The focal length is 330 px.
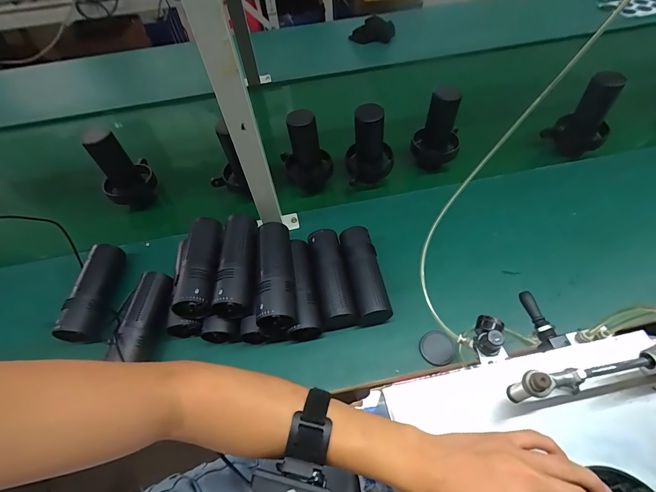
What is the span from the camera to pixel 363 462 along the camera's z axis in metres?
0.28

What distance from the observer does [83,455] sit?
23.5cm

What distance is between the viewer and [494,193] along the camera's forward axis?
25.91 inches

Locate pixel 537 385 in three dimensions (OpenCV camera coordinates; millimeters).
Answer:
(184, 123, 294)

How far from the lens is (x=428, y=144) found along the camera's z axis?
0.69 meters

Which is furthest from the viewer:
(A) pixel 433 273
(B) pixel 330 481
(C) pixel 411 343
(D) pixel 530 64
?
(D) pixel 530 64

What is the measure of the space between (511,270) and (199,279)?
20.48 inches

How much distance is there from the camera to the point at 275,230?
54.8 centimetres

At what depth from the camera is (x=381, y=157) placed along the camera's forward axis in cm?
67.6

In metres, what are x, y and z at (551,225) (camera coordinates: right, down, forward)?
(0.424, -0.039, 0.634)

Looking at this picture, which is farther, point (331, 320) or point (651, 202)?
point (651, 202)

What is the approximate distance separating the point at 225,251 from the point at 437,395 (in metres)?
0.35

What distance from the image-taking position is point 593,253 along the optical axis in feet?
1.98

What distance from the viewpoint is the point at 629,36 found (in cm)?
108.9

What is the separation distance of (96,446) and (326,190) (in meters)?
0.58

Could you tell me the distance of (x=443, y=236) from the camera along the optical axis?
0.61 m

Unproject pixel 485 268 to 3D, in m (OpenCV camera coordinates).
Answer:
(0.281, 0.041, 0.595)

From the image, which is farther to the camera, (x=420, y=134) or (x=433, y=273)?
(x=420, y=134)

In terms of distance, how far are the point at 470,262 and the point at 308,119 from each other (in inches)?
15.37

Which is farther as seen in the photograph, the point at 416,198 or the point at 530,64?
the point at 530,64

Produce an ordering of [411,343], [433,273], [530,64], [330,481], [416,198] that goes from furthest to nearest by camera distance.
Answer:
[530,64]
[416,198]
[433,273]
[411,343]
[330,481]

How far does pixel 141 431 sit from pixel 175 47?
1357 millimetres

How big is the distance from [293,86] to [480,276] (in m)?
0.79
